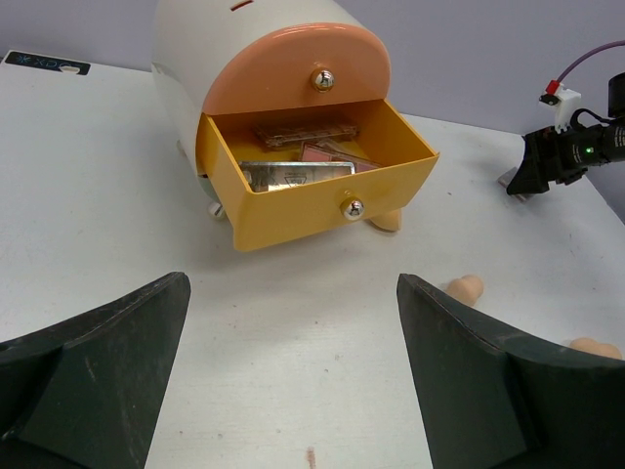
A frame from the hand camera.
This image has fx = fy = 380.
How far off is the pink palette at column 326, row 152 from the brown palette at column 305, row 131?
A: 4.4 cm
B: 8.5 cm
A
I'm checking: the brown palette at column 305, row 131 further than 60 cm from the camera?
A: Yes
B: No
B
Depth to the pink palette at column 326, row 152, please.
A: 20.0 cm
B: 43.9 cm
B
From this vantage point, how far off is the grey palette at column 293, row 175?
A: 85.1 cm
B: 39.8 cm
C: 8.7 cm
D: 18.6 cm
B
What's the camera depth reading for the spot at column 516, row 317?
A: 53.0 cm
B: 27.2 cm
C: 103.1 cm
A
How far is the spot at column 18, row 109 from me, looking through this camera?
A: 92.4 cm
B: 51.9 cm
C: 164.7 cm
D: 29.1 cm
B
